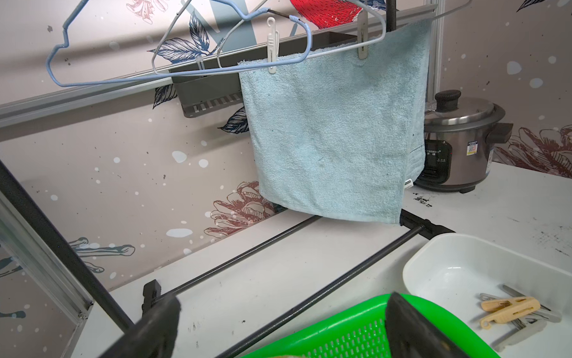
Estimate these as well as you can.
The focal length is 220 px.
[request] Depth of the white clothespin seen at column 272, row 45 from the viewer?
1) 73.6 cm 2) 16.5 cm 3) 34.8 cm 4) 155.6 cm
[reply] 3)
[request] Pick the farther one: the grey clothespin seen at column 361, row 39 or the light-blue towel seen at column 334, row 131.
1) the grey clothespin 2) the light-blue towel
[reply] 2)
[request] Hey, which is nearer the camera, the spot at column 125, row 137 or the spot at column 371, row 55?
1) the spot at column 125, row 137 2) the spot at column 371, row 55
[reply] 2)
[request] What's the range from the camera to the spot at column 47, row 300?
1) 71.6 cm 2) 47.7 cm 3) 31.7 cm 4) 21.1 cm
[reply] 2)
